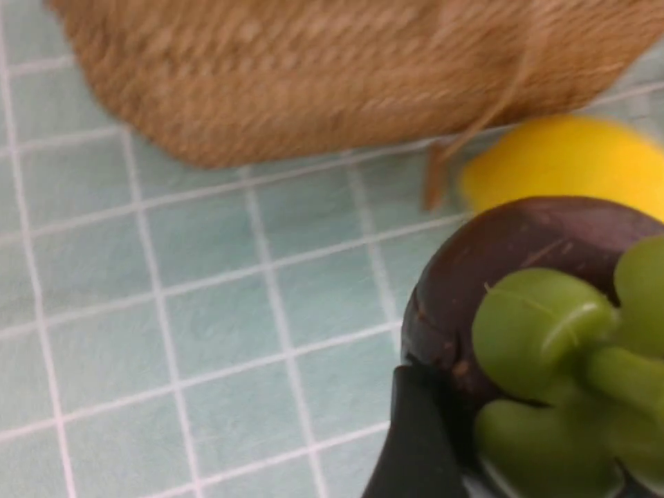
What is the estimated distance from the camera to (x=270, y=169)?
0.29 m

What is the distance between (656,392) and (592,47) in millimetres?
175

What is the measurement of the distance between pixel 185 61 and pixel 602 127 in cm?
15.5

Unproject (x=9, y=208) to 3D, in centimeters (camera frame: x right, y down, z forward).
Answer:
(-14.4, -1.8, 28.1)

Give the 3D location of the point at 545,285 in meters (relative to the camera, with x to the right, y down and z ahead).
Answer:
(0.032, 0.006, 0.095)

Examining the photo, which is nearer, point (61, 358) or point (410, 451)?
point (410, 451)

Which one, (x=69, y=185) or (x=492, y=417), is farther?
(x=69, y=185)

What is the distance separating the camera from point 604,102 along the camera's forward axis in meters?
0.32

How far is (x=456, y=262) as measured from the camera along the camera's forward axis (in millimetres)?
112

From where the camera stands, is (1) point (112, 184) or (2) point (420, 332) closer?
(2) point (420, 332)

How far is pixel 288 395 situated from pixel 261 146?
10.5 centimetres

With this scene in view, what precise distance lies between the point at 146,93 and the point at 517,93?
140 millimetres

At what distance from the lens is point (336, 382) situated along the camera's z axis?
0.881 feet

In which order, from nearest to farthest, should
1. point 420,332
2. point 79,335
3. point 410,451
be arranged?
point 410,451 → point 420,332 → point 79,335

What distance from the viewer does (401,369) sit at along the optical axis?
11.3 cm

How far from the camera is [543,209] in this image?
110 mm

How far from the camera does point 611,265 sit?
100mm

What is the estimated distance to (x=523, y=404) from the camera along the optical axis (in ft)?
0.31

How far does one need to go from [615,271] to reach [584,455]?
0.03 metres

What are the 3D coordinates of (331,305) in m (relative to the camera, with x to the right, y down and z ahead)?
(0.000, 0.025, 0.278)

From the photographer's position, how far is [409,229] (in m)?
0.29

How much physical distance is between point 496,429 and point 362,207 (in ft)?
0.67

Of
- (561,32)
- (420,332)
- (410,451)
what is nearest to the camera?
(410,451)
